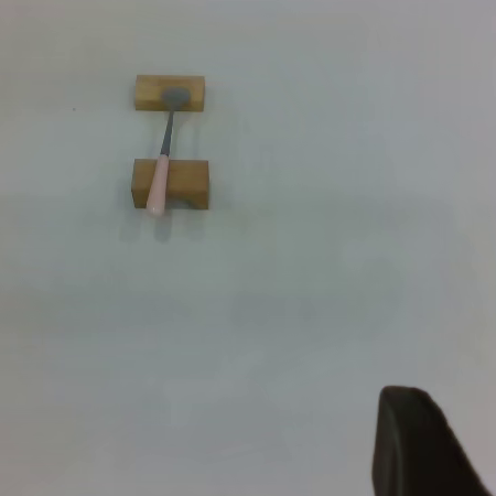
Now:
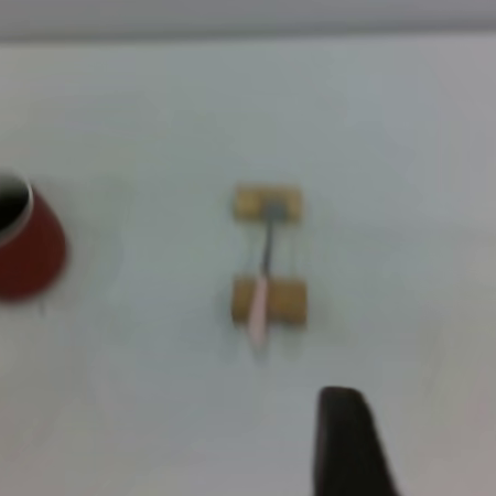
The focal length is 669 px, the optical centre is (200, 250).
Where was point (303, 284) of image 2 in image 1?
[206, 163]
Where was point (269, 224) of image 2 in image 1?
[171, 112]
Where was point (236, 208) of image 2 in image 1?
[136, 97]
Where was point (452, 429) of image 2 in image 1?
[347, 295]
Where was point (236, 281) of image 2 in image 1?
[136, 161]
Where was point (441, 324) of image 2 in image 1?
[338, 202]
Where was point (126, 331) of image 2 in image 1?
[23, 217]
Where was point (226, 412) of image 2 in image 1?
[128, 291]
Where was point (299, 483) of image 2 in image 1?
[200, 351]
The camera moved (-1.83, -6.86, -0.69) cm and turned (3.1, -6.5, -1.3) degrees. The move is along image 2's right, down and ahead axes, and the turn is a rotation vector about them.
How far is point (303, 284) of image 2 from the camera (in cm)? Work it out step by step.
Same point in image 1: (206, 163)
Lens distortion: small
With the camera's turn undone = (206, 163) rotated by (-3.1, 6.5, 1.3) degrees = (284, 200)
Disparity in y = 200 - 284 = -84 px
Pixels from centre = 200 - 250 = -50 px
Depth = (focal length · move down - pixels from centre · move ahead) / disparity = (669 · (-6.86) - (-50) · (-0.69)) / (-84) = (-4589.34 - 34.5) / (-84) = -4623.84 / (-84) = 55.0 cm
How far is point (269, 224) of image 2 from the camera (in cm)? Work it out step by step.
Same point in image 1: (171, 112)
Lens distortion: small
With the camera's turn undone = (171, 112) rotated by (-3.1, 6.5, 1.3) degrees = (250, 149)
Disparity in y = 149 - 224 = -75 px
Pixels from centre = 149 - 250 = -101 px
Depth = (focal length · move down - pixels from centre · move ahead) / disparity = (669 · (-6.86) - (-101) · (-0.69)) / (-75) = (-4589.34 - 69.69) / (-75) = -4659.03 / (-75) = 62.1 cm
